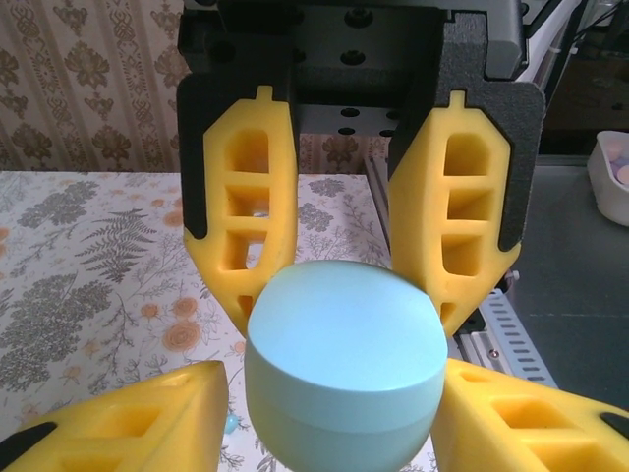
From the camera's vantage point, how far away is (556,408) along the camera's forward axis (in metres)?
0.065

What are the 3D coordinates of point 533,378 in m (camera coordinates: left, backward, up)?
(-0.223, -0.392, -0.146)

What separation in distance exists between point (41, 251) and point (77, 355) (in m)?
0.196

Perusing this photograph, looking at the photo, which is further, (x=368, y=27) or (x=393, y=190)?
(x=393, y=190)

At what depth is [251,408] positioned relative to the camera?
0.074 m

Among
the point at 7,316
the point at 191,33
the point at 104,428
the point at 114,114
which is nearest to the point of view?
the point at 104,428

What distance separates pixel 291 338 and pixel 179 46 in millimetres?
91

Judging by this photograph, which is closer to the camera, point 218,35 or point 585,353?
point 218,35

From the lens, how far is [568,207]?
65.4 centimetres

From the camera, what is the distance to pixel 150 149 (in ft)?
2.333

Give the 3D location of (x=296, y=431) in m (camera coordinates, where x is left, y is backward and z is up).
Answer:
(0.004, -0.063, -0.032)

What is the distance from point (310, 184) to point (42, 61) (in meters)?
0.470

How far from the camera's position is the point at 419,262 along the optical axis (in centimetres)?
9.5

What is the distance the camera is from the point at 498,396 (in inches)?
2.72

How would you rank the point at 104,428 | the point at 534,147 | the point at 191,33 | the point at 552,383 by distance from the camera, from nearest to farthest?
1. the point at 104,428
2. the point at 534,147
3. the point at 191,33
4. the point at 552,383

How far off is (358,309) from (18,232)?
620mm

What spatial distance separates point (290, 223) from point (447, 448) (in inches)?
2.35

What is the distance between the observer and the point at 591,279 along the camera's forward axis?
1.694 ft

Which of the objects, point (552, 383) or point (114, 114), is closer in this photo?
point (552, 383)

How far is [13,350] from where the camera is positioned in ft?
1.272

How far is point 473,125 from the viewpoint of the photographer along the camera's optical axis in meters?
0.088

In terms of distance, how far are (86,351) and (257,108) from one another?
40.5 cm

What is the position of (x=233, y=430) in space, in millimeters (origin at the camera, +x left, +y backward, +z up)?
(74, -335, -170)
